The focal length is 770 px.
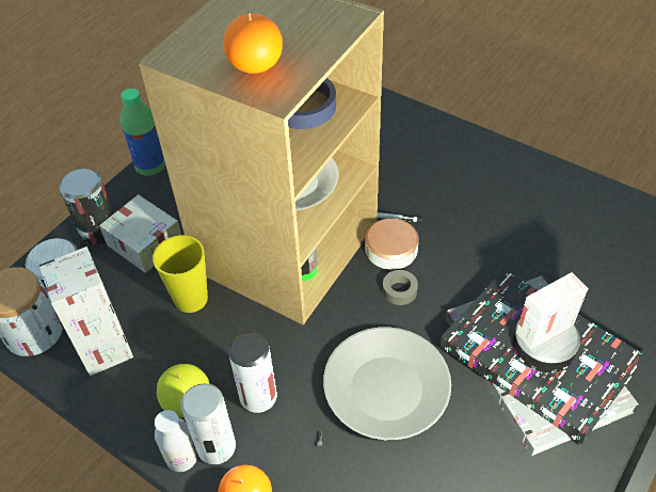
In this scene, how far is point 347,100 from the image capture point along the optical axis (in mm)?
1074

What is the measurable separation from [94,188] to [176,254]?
0.174 m

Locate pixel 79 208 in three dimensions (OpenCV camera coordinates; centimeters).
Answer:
(-39.4, -5.9, 120.6)

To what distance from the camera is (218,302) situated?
1201mm

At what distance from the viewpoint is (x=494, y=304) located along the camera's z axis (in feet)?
3.676

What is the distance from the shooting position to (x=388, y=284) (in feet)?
3.909

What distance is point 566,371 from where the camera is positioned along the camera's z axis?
1.048 m

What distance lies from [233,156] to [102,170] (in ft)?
6.089

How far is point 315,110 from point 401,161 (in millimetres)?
390

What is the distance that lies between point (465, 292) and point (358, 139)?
29.0 centimetres

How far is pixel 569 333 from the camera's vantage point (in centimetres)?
104.5

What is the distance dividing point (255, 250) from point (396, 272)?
0.795 feet

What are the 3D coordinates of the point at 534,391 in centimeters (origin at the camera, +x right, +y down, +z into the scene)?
(27.5, 19.3, 103.1)

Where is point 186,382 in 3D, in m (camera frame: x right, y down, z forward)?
(-0.192, 0.185, 1.037)

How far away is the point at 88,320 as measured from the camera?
40.77 inches

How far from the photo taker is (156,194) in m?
1.352

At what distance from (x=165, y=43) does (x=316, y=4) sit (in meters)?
0.199

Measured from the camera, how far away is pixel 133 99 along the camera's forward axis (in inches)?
49.86
